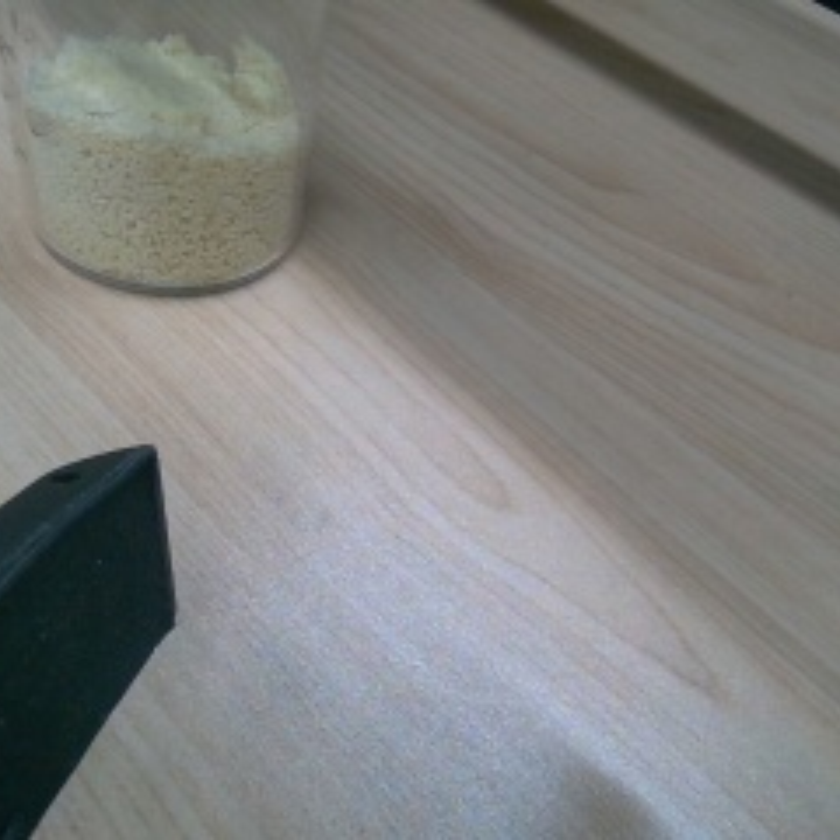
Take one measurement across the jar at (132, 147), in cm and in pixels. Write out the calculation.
Real size ≈ 5.5 cm
Endpoints: (15, 147), (306, 147)
Apparent size = 306 - 15 = 291 px
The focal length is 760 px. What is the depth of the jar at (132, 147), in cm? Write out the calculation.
Depth = focal length × real size / apparent size = 760 × 5.5 / 291 = 14.4 cm
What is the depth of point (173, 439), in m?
0.136
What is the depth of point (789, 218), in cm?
25.8
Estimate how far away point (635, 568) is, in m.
0.143
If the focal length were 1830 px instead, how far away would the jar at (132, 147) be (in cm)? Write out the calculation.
Depth = focal length × real size / apparent size = 1830 × 5.5 / 291 = 34.6 cm
